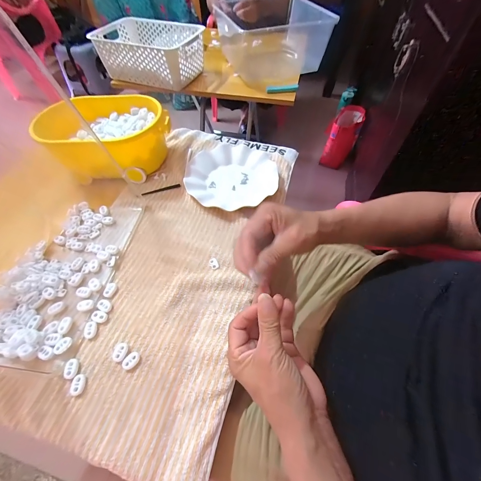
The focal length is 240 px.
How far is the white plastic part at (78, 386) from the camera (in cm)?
29.2
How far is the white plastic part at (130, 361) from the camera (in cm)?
30.6
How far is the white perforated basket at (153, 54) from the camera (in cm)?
75.2
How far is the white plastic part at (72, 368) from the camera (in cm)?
30.0
